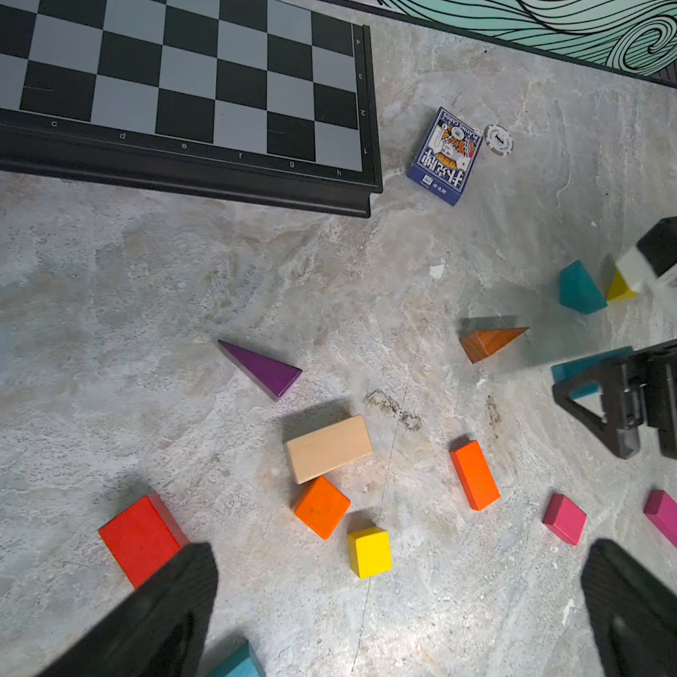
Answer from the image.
Q: After rotating the image a quarter turn to the right, would the red cuboid at (142, 537) sit above or below the yellow cube at (370, 550)?
A: Above.
Q: Which way, leftward or rightward in the camera's view, must the orange cuboid at (473, 474) be slid to knock into the purple wedge?
A: Leftward.
Q: Suppose a robot drags the red cuboid at (142, 537) a little to the right. Relative to the image, is that toward the centre or away from the centre?
A: Toward the centre.
Q: Suppose you trimmed away the left half of the picture. Would most of the orange cuboid at (473, 474) remain?
A: Yes.
Q: Suppose the robot is aiming for the yellow cube at (370, 550) but is positioned above the purple wedge by mistake. To fix this, should it move right or left?
A: Right.
